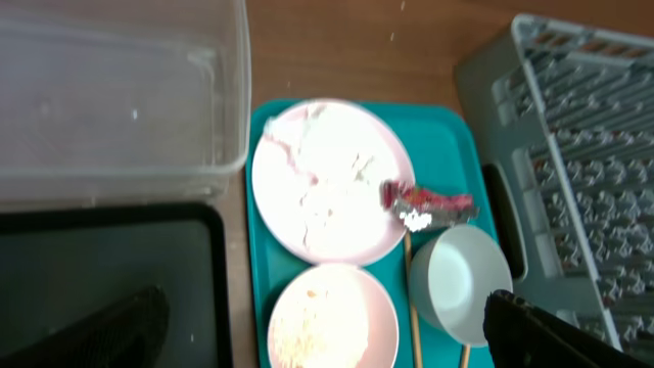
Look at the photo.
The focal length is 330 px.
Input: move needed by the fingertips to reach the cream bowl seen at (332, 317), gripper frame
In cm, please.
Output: 0.5 to the right, 18.1 down, 15.8 forward
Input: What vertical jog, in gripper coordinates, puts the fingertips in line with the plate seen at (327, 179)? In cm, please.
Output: 8.4 down
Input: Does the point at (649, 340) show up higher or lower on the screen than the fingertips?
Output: lower
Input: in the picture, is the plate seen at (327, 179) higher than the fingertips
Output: yes
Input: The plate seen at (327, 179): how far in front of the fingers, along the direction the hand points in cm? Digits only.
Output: 26.1
